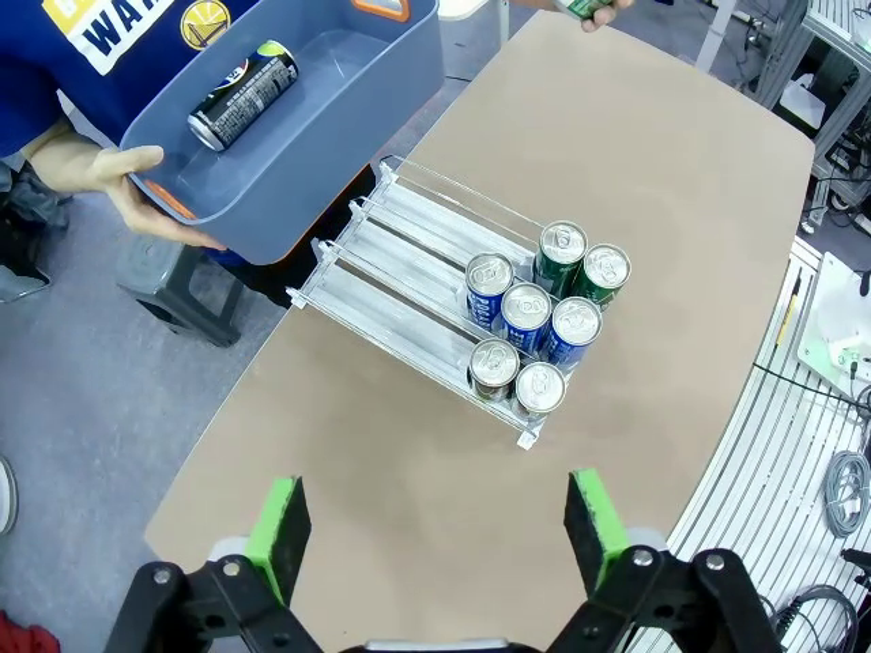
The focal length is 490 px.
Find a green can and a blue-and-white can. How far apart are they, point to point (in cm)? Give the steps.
Green can: at (561, 244), depth ≈ 51.0 cm
Blue-and-white can: at (576, 323), depth ≈ 48.2 cm
Offset across the image ≈ 8.5 cm
Depth offset = 51.0 − 48.2 = 2.8 cm
Distance = √(offset across the image² + depth offset²) = √(8.5² + 2.8²) = 8.9 cm
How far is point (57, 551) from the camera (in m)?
1.421
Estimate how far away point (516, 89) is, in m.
0.747
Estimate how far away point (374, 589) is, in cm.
55.8
